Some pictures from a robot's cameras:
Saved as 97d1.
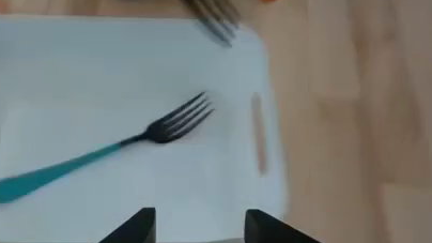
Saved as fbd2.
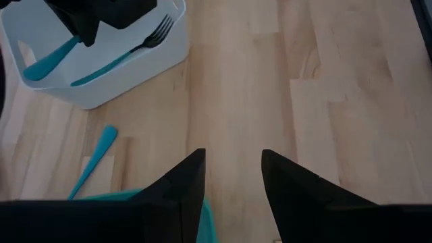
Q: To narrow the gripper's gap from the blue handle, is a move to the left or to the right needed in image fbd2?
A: left
